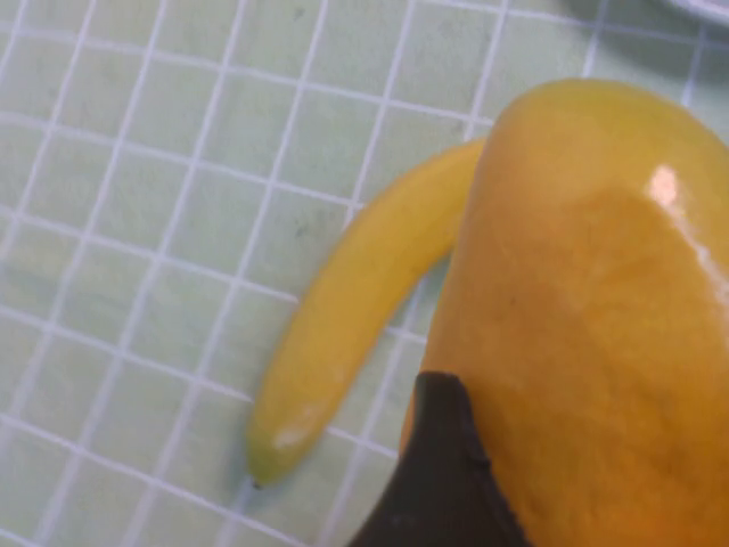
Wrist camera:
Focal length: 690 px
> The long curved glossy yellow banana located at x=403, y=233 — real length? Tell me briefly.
15.1 cm.
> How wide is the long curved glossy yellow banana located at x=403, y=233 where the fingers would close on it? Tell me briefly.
About 3.3 cm across.
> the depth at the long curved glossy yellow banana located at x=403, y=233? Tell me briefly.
26.0 cm.
